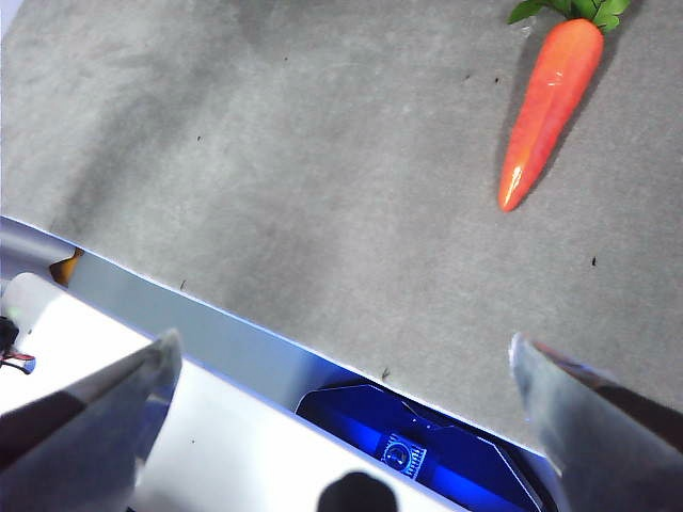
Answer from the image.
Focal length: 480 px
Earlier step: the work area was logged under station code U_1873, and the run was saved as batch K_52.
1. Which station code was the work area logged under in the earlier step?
The work area was logged under station code U_1873.
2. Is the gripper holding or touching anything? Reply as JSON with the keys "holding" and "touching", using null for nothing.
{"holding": null, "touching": null}
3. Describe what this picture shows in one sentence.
A carrot with a green top lies on a grey surface, with the two gripper fingers at the lower edges and a white area and a blue-lit object along the bottom.
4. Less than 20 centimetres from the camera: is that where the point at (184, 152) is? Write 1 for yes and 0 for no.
0
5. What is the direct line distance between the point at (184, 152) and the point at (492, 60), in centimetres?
roughly 31.4 centimetres
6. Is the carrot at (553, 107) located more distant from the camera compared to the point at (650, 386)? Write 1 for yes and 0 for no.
1
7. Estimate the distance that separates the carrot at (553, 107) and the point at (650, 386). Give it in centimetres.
roughly 18.9 centimetres
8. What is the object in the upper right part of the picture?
It is an orange-red carrot with green leaves at the top.
